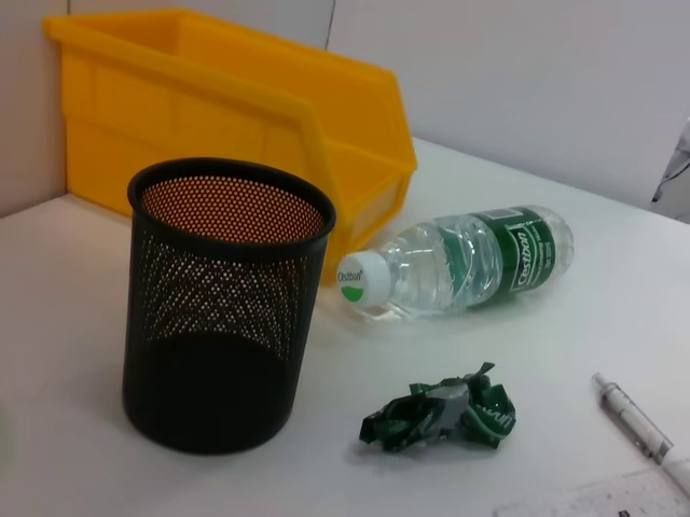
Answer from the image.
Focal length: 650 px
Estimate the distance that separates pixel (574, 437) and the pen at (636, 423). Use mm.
approx. 36 millimeters
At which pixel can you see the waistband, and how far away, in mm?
I don't see the waistband anywhere in the frame.
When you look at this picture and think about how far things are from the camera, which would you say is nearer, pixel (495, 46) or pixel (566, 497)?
pixel (566, 497)
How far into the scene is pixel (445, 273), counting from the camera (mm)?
approx. 391 millimeters
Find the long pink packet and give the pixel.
I don't see the long pink packet anywhere in the frame.
